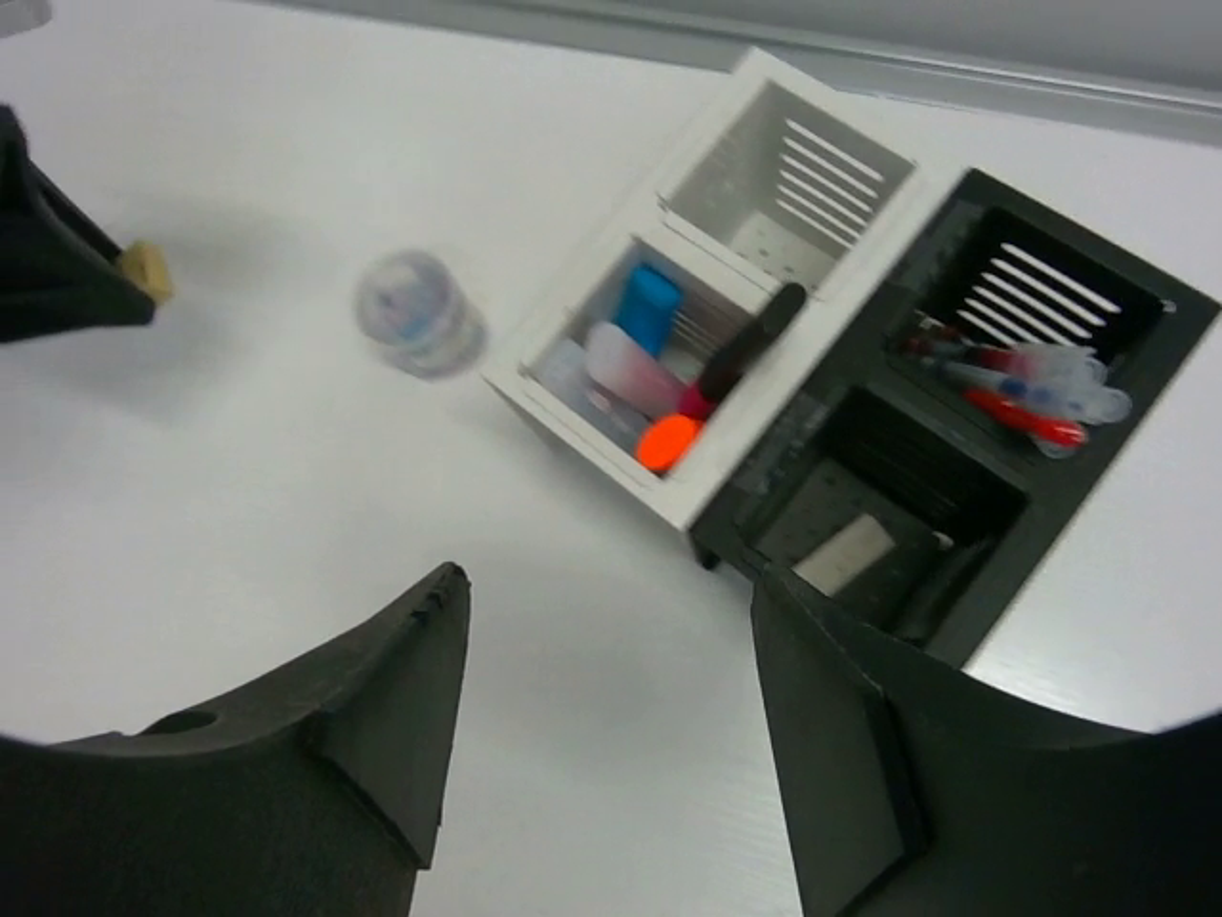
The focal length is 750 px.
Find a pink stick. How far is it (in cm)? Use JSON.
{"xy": [631, 363], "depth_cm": 30.5}
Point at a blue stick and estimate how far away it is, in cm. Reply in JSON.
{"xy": [652, 306], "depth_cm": 32.2}
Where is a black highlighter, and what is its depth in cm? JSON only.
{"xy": [716, 383], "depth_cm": 29.9}
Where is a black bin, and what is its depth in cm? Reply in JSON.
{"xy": [1060, 516], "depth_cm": 26.2}
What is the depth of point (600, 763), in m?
0.39
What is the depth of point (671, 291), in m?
0.32
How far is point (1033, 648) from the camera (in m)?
0.37
